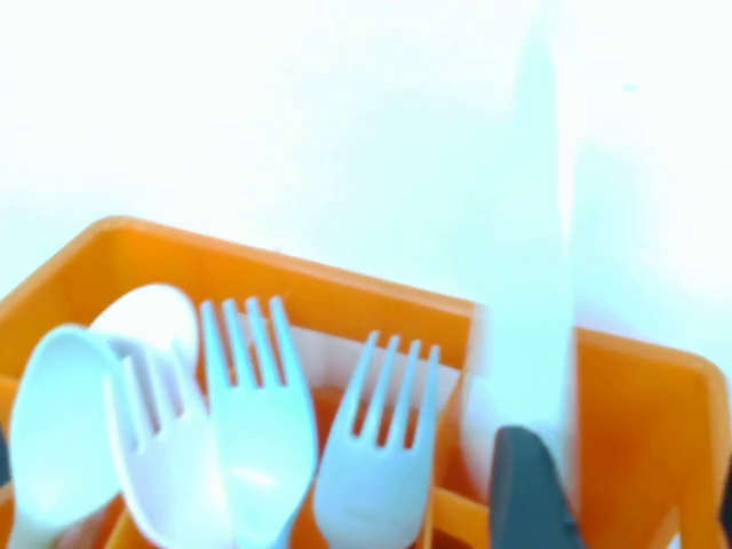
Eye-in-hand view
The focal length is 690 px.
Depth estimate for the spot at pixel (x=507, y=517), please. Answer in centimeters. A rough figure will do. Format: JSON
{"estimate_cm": 8}
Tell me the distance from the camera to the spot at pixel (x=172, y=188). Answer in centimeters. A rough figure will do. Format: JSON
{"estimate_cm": 29}
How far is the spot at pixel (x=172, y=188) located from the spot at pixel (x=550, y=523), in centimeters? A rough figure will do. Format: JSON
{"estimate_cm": 24}
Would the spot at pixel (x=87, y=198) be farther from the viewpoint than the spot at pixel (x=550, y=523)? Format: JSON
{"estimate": true}
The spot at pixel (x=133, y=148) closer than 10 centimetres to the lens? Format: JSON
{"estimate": false}
